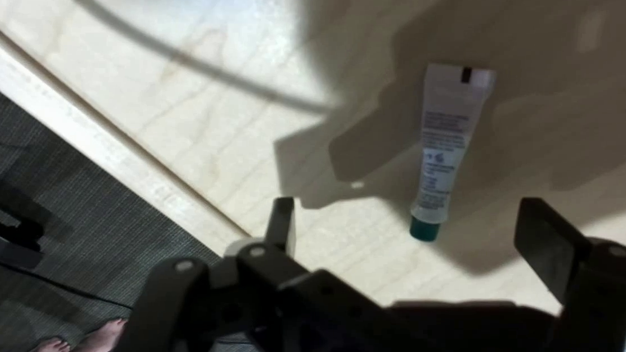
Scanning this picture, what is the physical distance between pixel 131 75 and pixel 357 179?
9.7 centimetres

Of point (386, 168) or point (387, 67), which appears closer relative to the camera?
point (387, 67)

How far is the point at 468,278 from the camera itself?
200 millimetres

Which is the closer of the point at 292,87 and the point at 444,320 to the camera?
the point at 444,320

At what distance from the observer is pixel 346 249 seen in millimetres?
196

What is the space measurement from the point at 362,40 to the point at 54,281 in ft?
4.765

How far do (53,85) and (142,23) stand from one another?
0.148ft

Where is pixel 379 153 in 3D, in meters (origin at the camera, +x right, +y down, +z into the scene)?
(0.027, -0.009, 0.167)

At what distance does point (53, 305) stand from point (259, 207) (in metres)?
1.467

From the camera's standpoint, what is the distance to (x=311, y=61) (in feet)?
0.489

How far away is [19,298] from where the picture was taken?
1.340 meters

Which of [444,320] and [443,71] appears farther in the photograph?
[443,71]

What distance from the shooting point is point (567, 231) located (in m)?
0.127

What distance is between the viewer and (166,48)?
0.151 m

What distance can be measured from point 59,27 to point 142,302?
0.111 meters

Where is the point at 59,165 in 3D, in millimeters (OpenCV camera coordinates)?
(-634, -26, 1065)

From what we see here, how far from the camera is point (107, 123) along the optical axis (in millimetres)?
169

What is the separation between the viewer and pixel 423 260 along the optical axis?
0.196 metres

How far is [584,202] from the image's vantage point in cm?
17.2

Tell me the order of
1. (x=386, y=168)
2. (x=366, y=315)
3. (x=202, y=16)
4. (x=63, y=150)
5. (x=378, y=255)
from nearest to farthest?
(x=366, y=315)
(x=202, y=16)
(x=386, y=168)
(x=378, y=255)
(x=63, y=150)

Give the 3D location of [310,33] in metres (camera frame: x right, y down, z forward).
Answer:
(-0.001, -0.050, 0.144)

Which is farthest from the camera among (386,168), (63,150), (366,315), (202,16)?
(63,150)

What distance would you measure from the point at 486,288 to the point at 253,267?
0.143m
